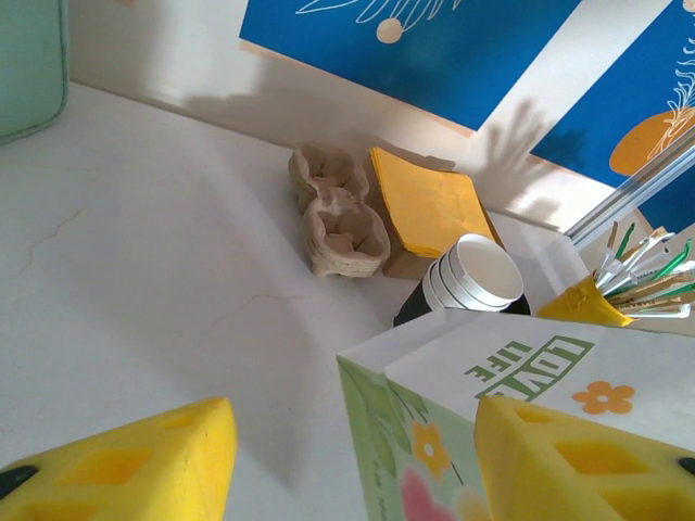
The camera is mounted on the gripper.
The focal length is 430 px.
nearer the camera? pixel (594, 471) or pixel (203, 325)
=> Pixel (594, 471) is the nearer one.
How long would a straight line from pixel (449, 73) to pixel (570, 113) be? Roughly is fine.
=> The distance is about 25 cm.
Is distance camera to pixel (250, 420) smaller than 54 cm?
=> yes
Which is farther away in this picture, pixel (7, 169) or pixel (570, 113)?
=> The farther one is pixel (570, 113).
Measure the straight-line distance from pixel (7, 169) to pixel (594, 471). Roughly is fine.
=> Looks like 57 cm.
